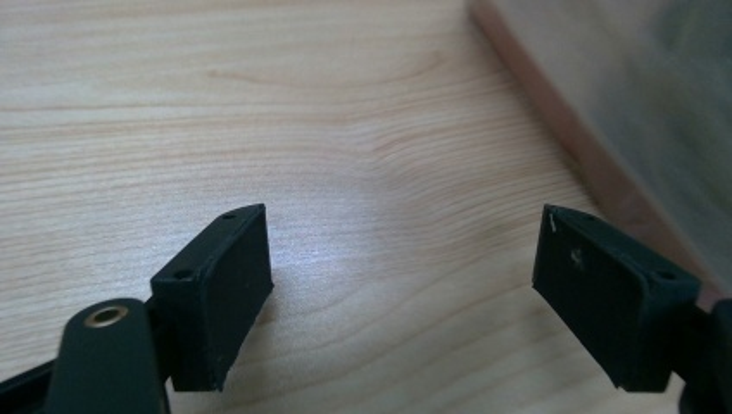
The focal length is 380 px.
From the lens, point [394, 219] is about 0.126 m away.
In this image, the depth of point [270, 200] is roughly 0.123 m.
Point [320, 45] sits 0.160 m from the camera.
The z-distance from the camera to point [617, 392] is 0.109 m.
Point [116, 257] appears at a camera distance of 0.107 m.
